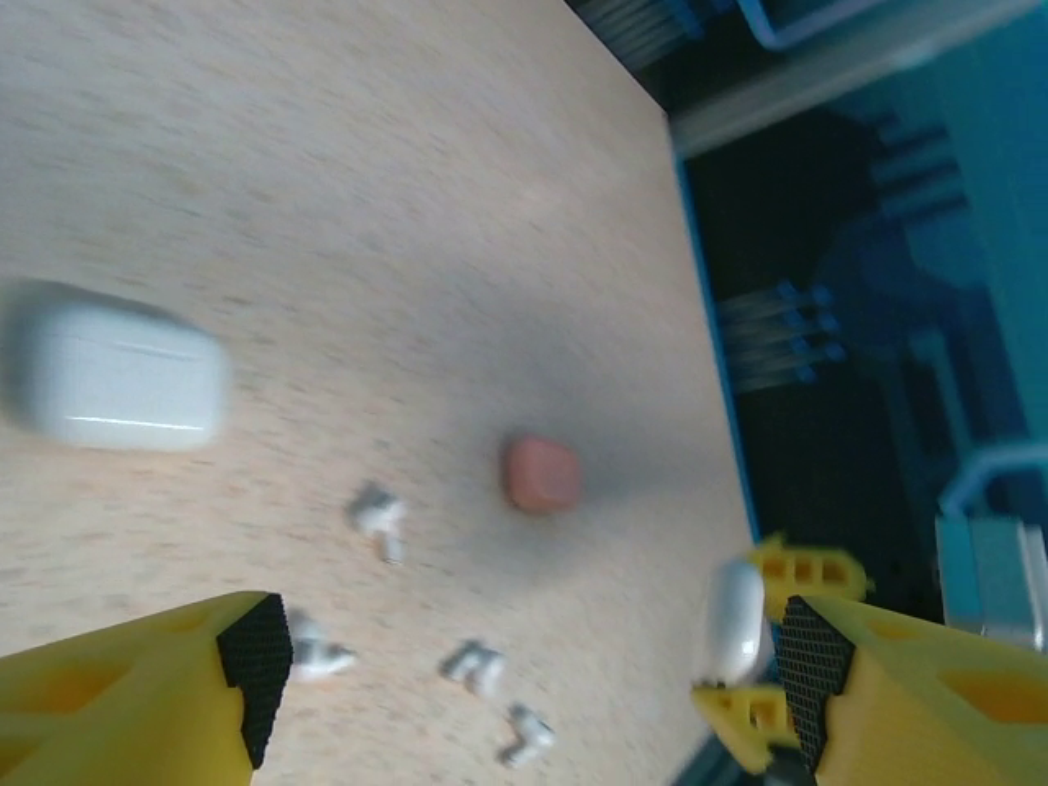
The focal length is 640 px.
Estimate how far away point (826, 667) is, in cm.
7.6
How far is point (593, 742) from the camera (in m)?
0.395
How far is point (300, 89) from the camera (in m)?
0.311
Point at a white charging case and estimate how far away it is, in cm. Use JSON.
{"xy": [118, 377], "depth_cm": 19.4}
